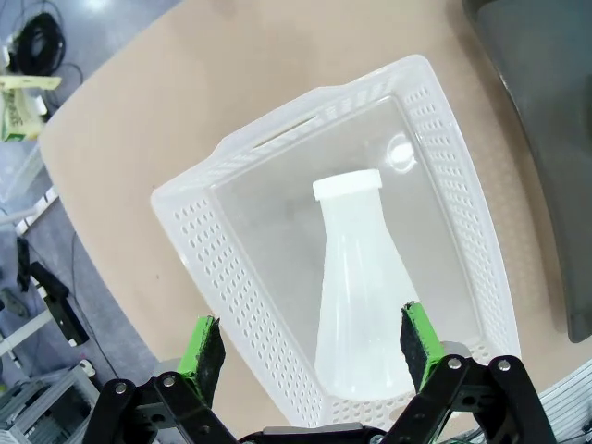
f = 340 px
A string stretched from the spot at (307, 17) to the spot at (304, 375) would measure 340 mm.
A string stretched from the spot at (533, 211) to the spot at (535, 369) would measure 207 mm.
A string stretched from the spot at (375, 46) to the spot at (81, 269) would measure 1613 mm.
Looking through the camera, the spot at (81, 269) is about 1378 mm away.
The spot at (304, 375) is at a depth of 321 mm.
